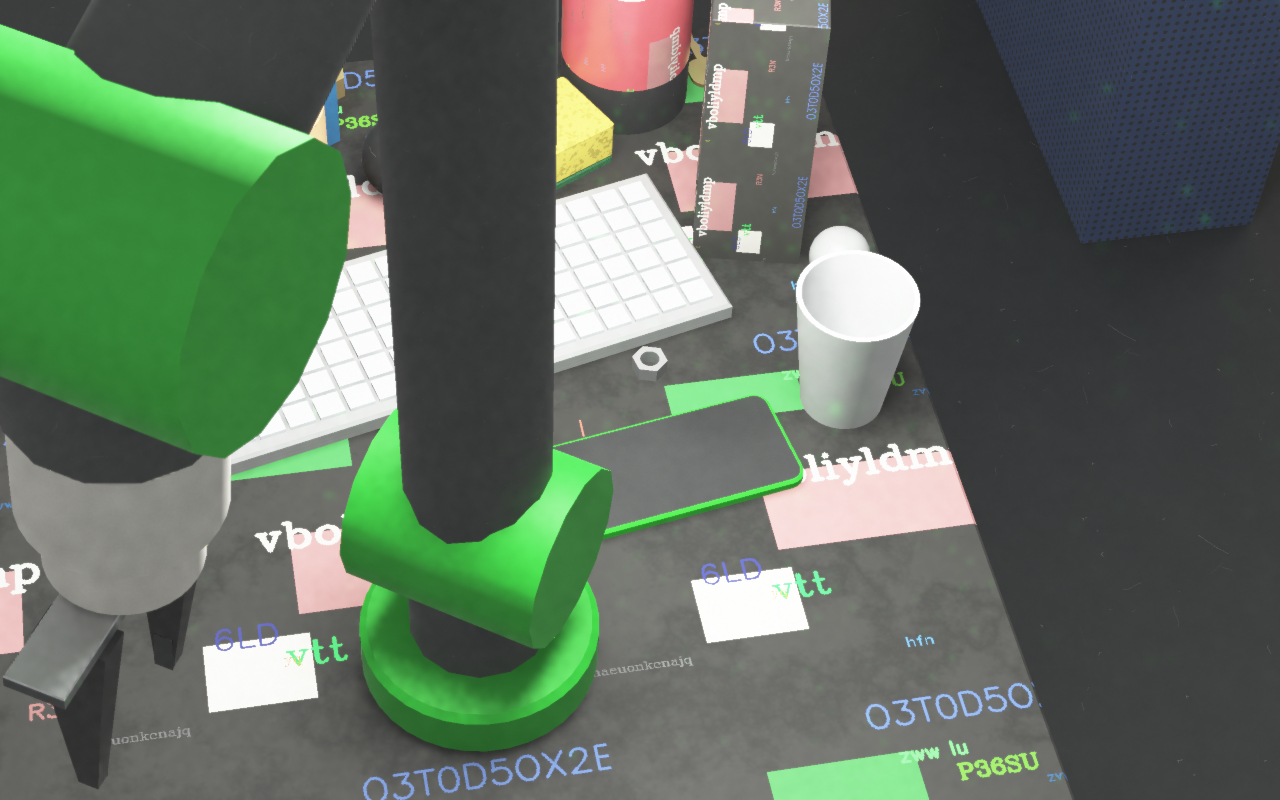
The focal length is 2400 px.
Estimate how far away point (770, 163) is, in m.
1.499
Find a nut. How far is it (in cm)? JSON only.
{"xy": [649, 357], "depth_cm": 150.5}
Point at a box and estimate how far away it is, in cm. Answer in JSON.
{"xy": [759, 127], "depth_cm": 147.7}
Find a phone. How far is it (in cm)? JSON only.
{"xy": [691, 462], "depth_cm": 144.7}
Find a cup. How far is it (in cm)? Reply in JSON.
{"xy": [858, 309], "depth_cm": 147.5}
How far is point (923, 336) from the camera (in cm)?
276.8
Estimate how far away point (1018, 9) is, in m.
2.990
